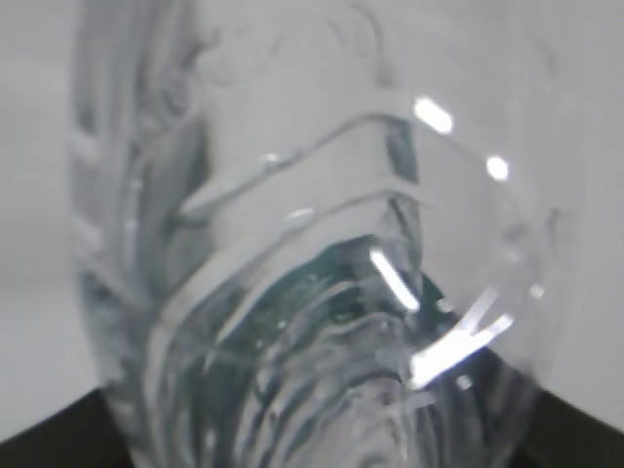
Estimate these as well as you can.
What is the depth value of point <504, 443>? about 0.068 m
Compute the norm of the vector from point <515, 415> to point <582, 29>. about 0.392 m
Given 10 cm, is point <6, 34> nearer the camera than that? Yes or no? no
